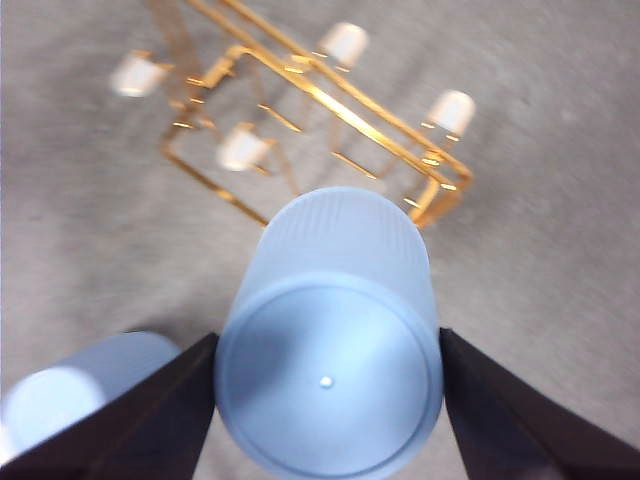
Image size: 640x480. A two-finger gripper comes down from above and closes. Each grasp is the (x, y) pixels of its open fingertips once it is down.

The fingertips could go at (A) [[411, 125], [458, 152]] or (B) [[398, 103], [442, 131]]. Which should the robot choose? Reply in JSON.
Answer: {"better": "A", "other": "finger_hits_object"}

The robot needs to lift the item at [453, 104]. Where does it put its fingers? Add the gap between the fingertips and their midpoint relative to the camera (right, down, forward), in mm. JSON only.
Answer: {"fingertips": [[415, 111], [467, 145]], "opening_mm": 41, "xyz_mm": [76, -74, 302]}

